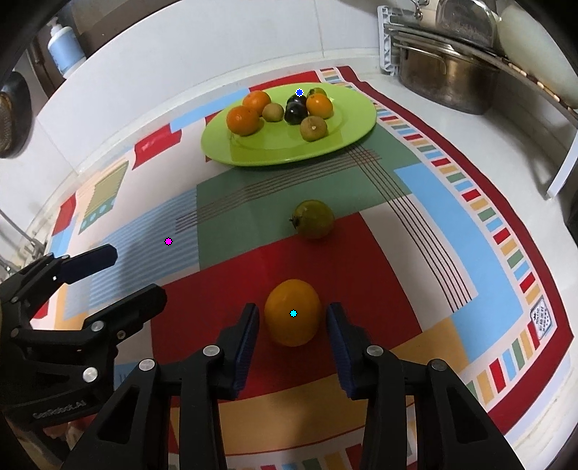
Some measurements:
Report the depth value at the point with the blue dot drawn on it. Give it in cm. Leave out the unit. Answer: 28.1
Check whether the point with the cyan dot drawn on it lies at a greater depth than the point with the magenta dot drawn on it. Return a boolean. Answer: False
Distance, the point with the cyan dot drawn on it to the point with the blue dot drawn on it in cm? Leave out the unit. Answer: 32.2
